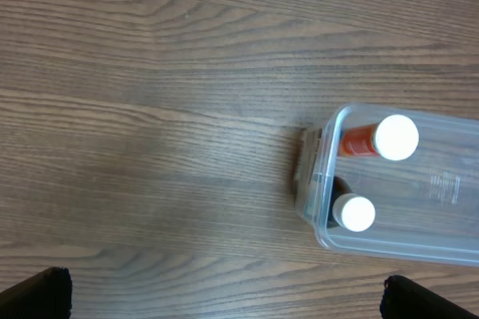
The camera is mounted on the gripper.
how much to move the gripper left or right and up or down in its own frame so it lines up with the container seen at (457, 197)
Shift 0.294 metres right and 0.138 metres down.
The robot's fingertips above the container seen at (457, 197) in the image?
No.
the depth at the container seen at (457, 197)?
It's roughly 0.410 metres from the lens.
